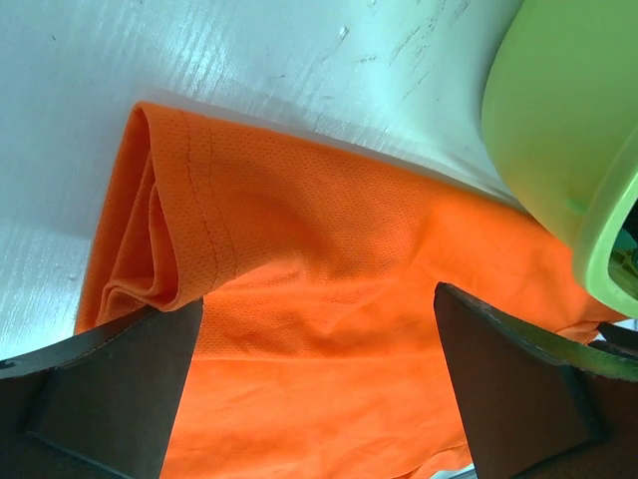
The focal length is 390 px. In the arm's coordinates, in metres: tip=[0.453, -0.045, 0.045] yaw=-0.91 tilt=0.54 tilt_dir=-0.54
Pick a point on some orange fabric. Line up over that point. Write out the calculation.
Orange fabric: pixel (315, 248)
Where the gripper would land: (310, 282)
Gap right in the image ≈ 0.005 m
Gap up in the image ≈ 0.013 m
Image right, in the arm's axes = (cos(yaw), sin(yaw)) = (cos(-0.91), sin(-0.91)) = (0.614, -0.790)
Image up, in the arm's axes = (-sin(yaw), cos(yaw)) = (0.790, 0.614)
Move = gap right × image right + gap up × image up = 0.005 × (0.614, -0.790) + 0.013 × (0.790, 0.614) = (0.013, 0.004) m
New position = tip + move = (0.453, -0.045) + (0.013, 0.004) = (0.466, -0.041) m
Distance to move = √(0.013² + 0.004²) = 0.014 m
Lined up before the move (within 0.02 m)? 0.014 < 0.02, so yes
